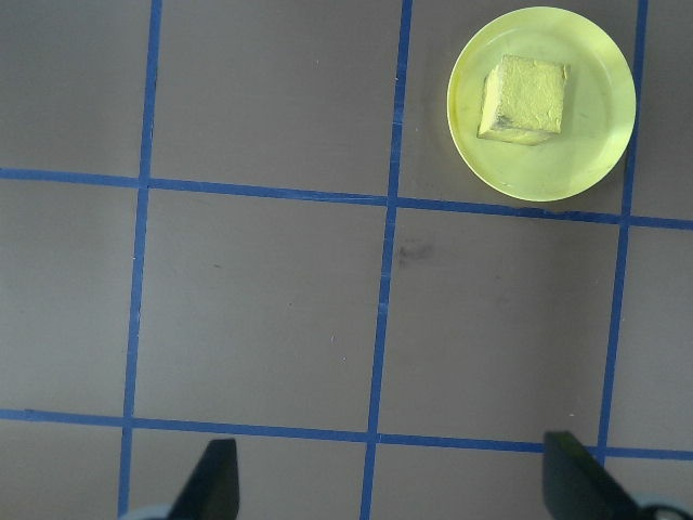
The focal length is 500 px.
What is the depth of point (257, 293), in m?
0.494
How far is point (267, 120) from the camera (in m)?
0.486
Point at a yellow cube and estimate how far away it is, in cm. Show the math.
Pixel: (523, 87)
Endpoints: (517, 143), (529, 58)
Span in the image = √((529 − 517)² + (143 − 58)²) = 86 px
Actual span ≈ 7.7 cm
Depth = focal length × actual span / span in the image = 500 × 7.7 / 86 = 44.8 cm
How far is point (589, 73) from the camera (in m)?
0.493
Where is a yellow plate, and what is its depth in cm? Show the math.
Pixel: (552, 170)
Endpoints: (447, 104), (635, 104)
Span in the image = 635 − 447 = 188 px
Actual span ≈ 18.2 cm
Depth = focal length × actual span / span in the image = 500 × 18.2 / 188 = 48.4 cm
